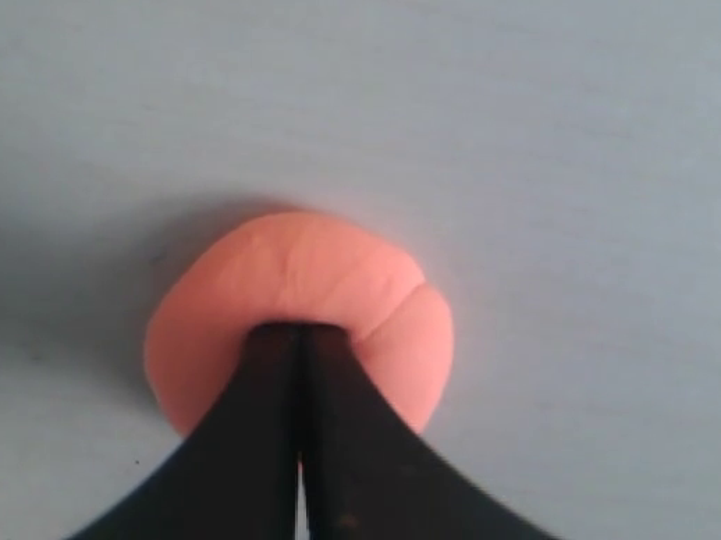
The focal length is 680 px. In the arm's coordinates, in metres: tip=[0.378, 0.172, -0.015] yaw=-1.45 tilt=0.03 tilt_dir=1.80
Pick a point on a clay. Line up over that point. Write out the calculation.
Clay: at (309, 281)
Going straight down, the gripper lands at: (302, 350)
Error right in the image ~ 0.001 m
Error up in the image ~ 0.019 m
Image right, in the arm's axes = (cos(yaw), sin(yaw)) = (cos(-1.45), sin(-1.45)) = (0.121, -0.993)
Image up, in the arm's axes = (-sin(yaw), cos(yaw)) = (0.993, 0.121)
Move = error right * image right + error up * image up = 0.001 * (0.121, -0.993) + 0.019 * (0.993, 0.121) = (0.019, 0.001) m
New position = tip + move = (0.378, 0.172) + (0.019, 0.001) = (0.397, 0.173) m
Distance to move = sqrt(0.019**2 + 0.001**2) = 0.019 m
Lined up to begin with (within 0.02 m)? 0.019 < 0.02, so yes
